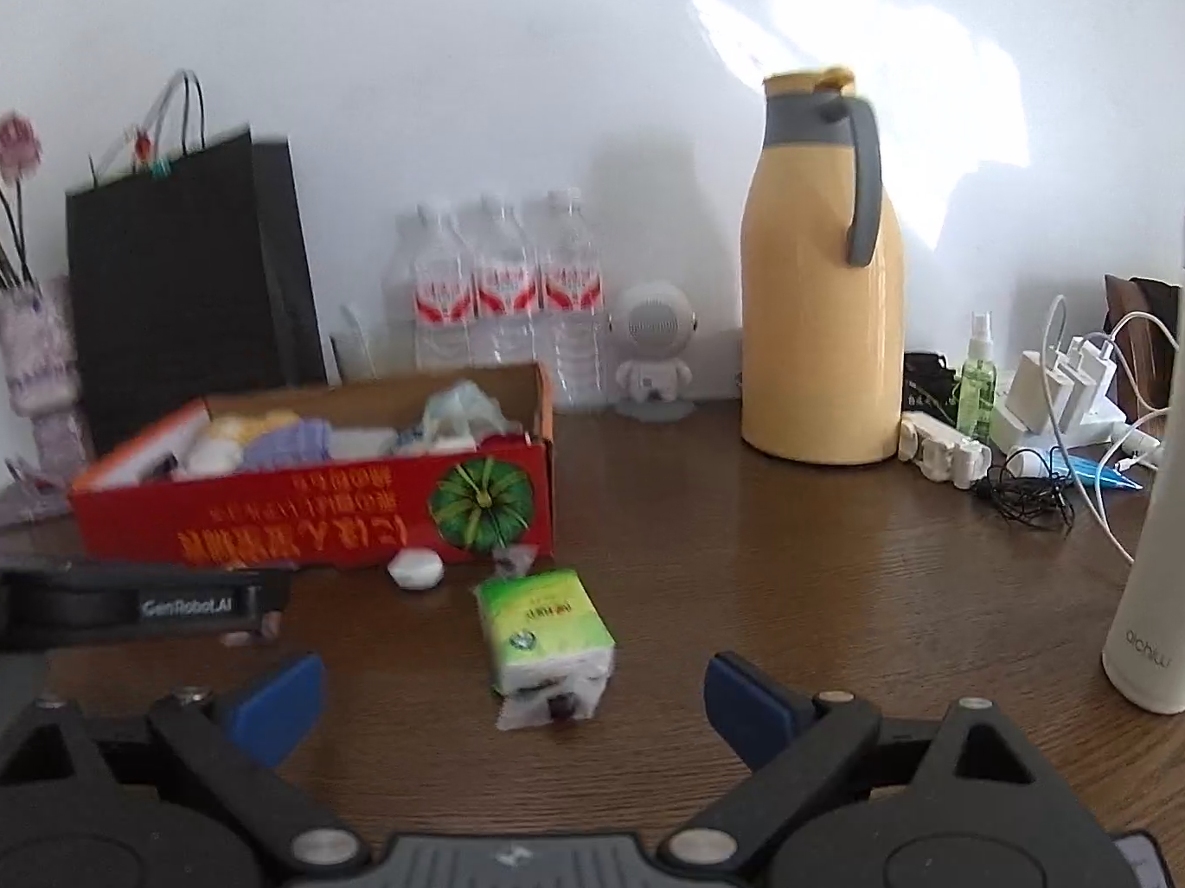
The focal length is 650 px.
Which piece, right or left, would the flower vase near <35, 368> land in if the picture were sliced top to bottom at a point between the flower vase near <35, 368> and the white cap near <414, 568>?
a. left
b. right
a
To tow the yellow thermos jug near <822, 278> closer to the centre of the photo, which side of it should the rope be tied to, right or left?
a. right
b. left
b
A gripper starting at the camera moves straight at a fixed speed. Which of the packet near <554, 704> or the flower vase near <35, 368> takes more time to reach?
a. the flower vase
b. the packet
a
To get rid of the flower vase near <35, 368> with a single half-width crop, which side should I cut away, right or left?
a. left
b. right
a
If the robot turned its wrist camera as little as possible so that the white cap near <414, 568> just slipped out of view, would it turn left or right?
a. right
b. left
a
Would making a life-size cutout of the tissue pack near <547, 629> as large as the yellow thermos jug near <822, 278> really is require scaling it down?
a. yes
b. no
b
